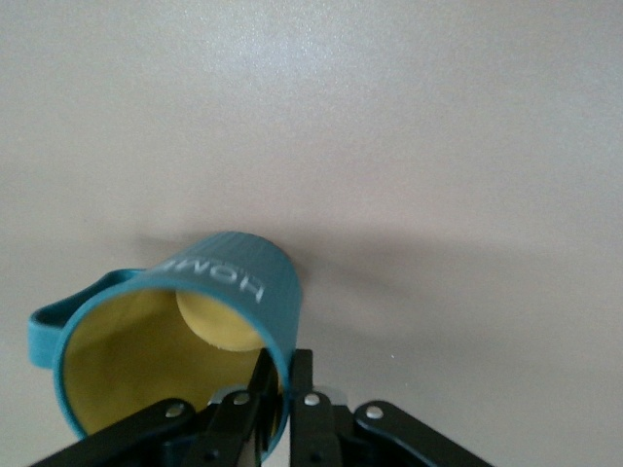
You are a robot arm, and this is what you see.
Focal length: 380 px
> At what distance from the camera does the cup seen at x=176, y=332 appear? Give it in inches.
7.8
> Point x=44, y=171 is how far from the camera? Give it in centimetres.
20.8
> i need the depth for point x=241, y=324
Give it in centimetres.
20.9
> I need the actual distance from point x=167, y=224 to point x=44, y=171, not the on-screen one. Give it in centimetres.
7.4
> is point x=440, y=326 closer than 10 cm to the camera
no
